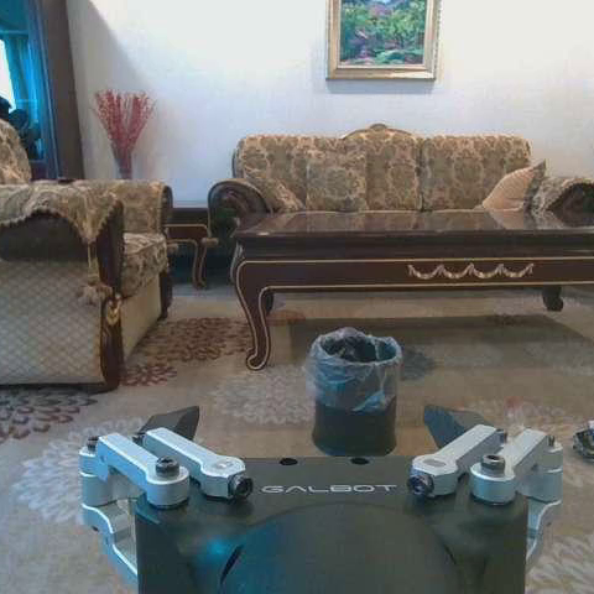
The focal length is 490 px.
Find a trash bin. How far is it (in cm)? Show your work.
Position in the image: (353, 368)
Endpoints: (307, 389), (396, 394)
Apparent size = sqrt((396 - 307)^2 + (394 - 389)^2) = 89 px
Actual size: about 22.9 cm
Distance from the camera = focal length * actual size / apparent size = 490 * 22.9 / 89 = 126.1 cm
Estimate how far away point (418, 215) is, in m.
2.245
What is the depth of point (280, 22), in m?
3.428
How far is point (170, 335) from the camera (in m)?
2.217
